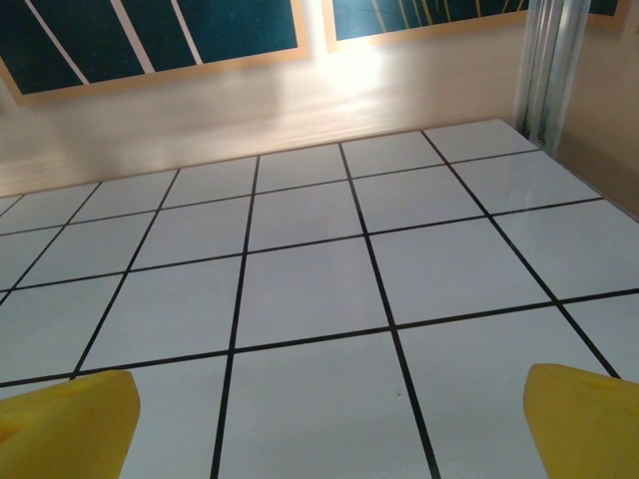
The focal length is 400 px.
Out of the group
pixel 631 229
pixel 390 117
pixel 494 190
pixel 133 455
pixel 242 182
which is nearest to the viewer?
pixel 133 455

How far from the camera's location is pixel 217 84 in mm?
442

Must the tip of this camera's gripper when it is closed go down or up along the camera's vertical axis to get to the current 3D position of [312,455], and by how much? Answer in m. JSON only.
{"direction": "down", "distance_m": 0.065}

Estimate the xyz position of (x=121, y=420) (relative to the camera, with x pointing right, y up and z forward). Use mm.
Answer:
(-44, -40, 87)

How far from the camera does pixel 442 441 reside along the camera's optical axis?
0.18 metres

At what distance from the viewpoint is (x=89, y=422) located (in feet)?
0.25

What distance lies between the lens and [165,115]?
45.6cm

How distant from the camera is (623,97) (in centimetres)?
36.3

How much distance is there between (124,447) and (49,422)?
0.087ft

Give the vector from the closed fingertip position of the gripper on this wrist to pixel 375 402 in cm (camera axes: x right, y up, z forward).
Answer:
(2.7, -4.7, 10.9)

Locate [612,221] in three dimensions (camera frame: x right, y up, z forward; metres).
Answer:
(0.219, 0.017, 0.291)

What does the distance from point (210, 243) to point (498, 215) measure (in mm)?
242

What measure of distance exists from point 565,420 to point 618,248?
9.75 inches

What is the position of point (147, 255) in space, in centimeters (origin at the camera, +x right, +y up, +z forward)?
(-14.9, -1.1, 34.1)

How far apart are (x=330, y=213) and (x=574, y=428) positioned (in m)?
0.29

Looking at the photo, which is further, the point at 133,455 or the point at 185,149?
the point at 185,149

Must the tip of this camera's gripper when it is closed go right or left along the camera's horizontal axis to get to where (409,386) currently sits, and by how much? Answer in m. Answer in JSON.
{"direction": "right", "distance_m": 0.046}

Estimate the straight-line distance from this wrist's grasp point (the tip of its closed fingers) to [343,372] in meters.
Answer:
0.13

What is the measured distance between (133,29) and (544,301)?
1.485 feet

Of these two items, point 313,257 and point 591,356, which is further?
point 313,257

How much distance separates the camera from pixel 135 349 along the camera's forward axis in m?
0.25

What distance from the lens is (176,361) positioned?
24.2 centimetres

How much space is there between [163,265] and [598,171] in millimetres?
435

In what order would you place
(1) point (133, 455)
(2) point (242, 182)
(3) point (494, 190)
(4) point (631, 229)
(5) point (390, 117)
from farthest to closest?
(5) point (390, 117) → (2) point (242, 182) → (3) point (494, 190) → (4) point (631, 229) → (1) point (133, 455)

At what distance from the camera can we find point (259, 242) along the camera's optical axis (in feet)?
1.09

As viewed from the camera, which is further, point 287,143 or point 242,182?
point 287,143

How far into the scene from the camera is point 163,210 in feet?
1.33
